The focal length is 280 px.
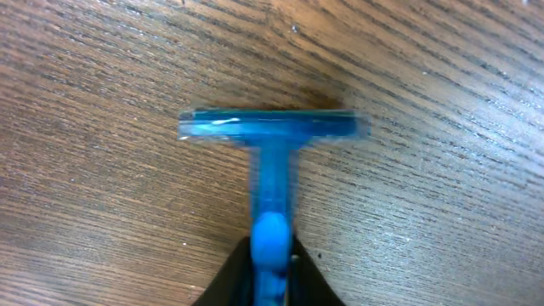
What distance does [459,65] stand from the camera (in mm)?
67

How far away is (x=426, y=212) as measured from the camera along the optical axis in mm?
89

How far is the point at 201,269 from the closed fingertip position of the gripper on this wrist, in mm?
28

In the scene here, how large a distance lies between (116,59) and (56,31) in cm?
1.4

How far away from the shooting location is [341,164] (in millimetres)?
81

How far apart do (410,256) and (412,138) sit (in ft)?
0.158

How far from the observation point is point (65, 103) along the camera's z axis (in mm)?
72

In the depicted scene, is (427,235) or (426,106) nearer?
(426,106)

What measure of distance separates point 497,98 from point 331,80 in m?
0.044

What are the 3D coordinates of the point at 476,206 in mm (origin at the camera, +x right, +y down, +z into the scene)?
(66, 17, 88)

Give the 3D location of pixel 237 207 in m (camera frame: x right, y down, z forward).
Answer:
(-0.011, 0.017, 0.088)

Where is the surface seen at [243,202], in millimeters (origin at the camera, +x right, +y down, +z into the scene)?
(-9, 15, 87)

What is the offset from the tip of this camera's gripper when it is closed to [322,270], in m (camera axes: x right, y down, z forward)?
(0.020, 0.010, 0.007)

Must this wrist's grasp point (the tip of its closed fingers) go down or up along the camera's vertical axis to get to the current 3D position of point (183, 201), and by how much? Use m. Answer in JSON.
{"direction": "up", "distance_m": 0.019}

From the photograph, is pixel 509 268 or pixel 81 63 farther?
pixel 509 268

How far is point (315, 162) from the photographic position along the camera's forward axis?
3.17 inches

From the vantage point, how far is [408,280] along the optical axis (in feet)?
0.345

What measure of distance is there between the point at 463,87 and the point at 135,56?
0.083m

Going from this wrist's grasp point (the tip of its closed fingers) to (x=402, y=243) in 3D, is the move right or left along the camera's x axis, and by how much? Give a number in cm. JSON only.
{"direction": "right", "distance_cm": 4.7}

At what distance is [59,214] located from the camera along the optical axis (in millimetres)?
90

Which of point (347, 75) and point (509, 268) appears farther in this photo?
point (509, 268)

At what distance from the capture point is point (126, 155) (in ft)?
0.261

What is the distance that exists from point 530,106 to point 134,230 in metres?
0.124

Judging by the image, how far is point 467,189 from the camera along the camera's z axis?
8.5 centimetres

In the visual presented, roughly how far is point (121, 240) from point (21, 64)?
61 millimetres
